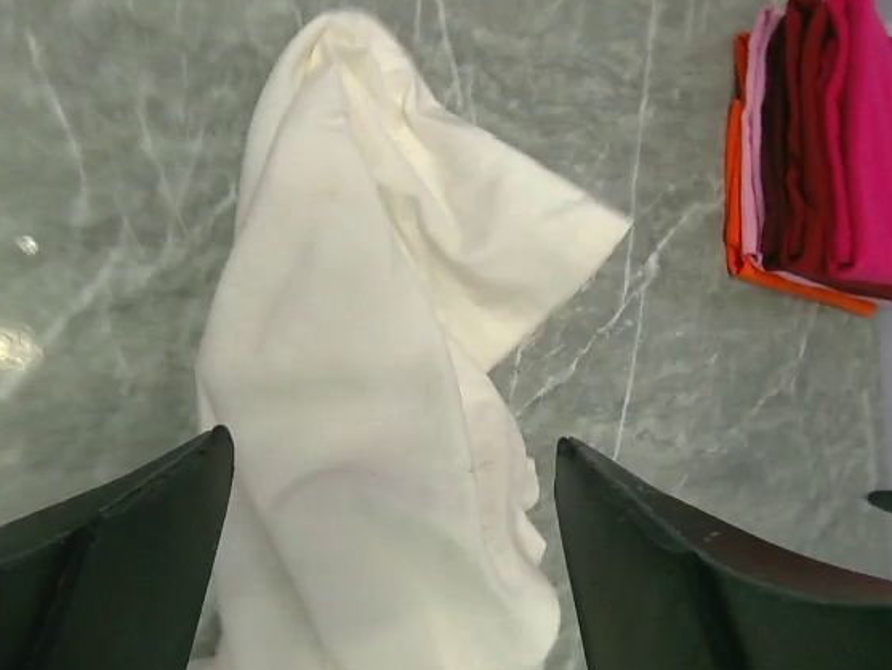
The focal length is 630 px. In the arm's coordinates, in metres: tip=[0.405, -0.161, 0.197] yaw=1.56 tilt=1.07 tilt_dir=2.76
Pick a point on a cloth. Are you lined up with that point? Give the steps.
Cloth: at (407, 246)
Where the gripper would land if it went straight down: (193, 430)
Error right in the picture ≈ 0.098 m
Error up in the picture ≈ 0.099 m
Picture right, in the arm's axes = (cos(yaw), sin(yaw)) = (cos(1.56), sin(1.56)) = (0.011, 1.000)
Picture up, in the arm's axes = (-sin(yaw), cos(yaw)) = (-1.000, 0.011)
Move = error right * picture right + error up * picture up = 0.098 * (0.011, 1.000) + 0.099 * (-1.000, 0.011) = (-0.098, 0.099) m
Goal = tip + move = (0.405, -0.161) + (-0.098, 0.099) = (0.307, -0.062) m
Length of the move = sqrt((-0.098)^2 + 0.099^2) = 0.139 m
Lined up (within 0.02 m)? 0.139 >= 0.02, so no
